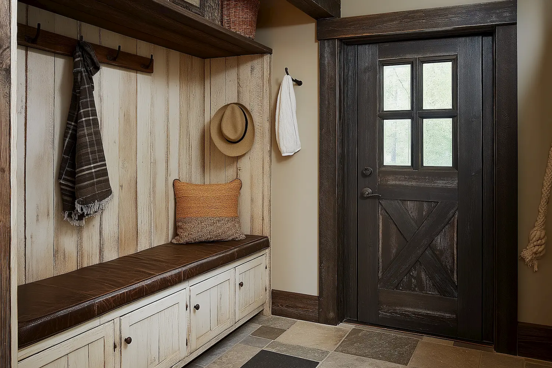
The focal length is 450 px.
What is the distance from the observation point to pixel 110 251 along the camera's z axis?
2.58 meters

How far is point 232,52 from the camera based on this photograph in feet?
10.6

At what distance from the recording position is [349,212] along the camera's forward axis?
127 inches

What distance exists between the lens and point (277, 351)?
107 inches

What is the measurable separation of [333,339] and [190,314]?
3.30 ft

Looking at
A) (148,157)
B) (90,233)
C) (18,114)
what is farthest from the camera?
(148,157)

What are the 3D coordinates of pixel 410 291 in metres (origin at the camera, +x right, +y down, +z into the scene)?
(0.93, 0.74, 3.08)

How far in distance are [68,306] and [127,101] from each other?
52.9 inches

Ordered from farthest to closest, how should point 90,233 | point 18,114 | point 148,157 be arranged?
point 148,157 → point 90,233 → point 18,114

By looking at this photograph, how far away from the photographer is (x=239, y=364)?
2.55 metres

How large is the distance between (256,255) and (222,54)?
4.84 feet

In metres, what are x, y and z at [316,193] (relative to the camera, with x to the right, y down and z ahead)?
(0.29, 0.07, 3.20)

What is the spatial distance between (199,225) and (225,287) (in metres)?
0.46

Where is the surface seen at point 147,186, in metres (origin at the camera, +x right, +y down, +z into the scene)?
(-0.82, 0.01, 2.88)

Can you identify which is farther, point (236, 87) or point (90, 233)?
point (236, 87)

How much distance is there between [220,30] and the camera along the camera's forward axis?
2608mm

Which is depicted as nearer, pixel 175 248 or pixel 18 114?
pixel 18 114

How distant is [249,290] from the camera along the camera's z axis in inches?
120

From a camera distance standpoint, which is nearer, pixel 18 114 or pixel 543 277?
pixel 18 114

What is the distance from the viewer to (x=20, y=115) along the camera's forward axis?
2.07m

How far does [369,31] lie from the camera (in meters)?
2.98

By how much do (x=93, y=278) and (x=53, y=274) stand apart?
0.82ft

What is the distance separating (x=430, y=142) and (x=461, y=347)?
1.32m
